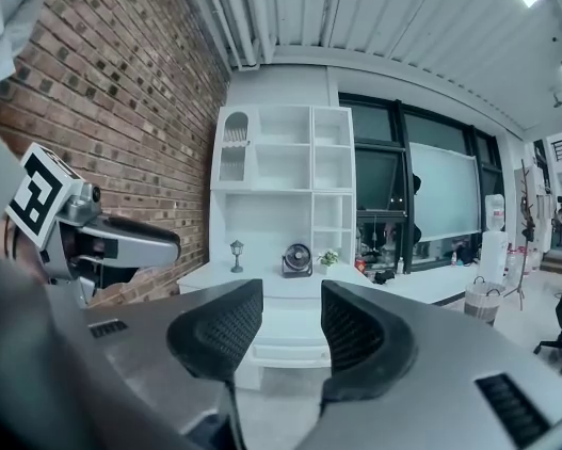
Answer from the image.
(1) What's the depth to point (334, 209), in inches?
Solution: The camera is 53.1 inches from point (334, 209).
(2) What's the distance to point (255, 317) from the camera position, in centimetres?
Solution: Estimated at 10.5 centimetres.
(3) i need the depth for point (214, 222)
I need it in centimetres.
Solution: The camera is 114.7 centimetres from point (214, 222).
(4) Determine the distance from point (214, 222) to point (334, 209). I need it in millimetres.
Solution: About 973 millimetres apart.
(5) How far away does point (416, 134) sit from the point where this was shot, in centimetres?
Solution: I'd estimate 154.7 centimetres.
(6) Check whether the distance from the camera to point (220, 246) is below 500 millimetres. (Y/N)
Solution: N
